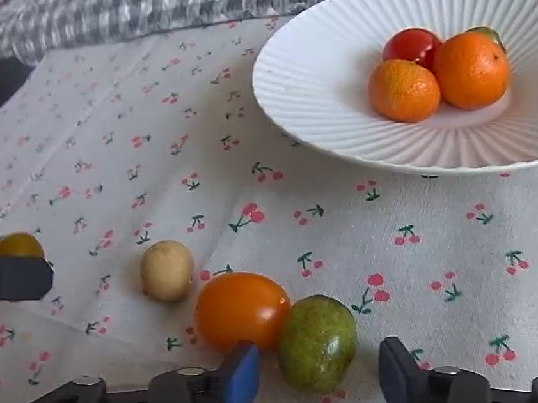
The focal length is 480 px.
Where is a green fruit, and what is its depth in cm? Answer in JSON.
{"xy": [317, 352], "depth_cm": 14.1}
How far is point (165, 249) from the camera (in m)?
0.203
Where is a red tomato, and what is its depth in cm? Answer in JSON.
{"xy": [411, 44], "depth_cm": 25.2}
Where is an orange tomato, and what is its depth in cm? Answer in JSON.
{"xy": [241, 310], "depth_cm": 16.8}
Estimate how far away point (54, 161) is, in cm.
32.4
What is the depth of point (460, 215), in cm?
20.8
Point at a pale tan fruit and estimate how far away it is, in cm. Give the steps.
Pixel: (167, 271)
Opposite edges: (167, 240), (167, 303)
Span in pixels = 303 - 240 = 63 px
Actual span ≈ 2.8 cm
Distance = focal length × actual span / span in pixels = 480 × 2.8 / 63 = 21.3 cm
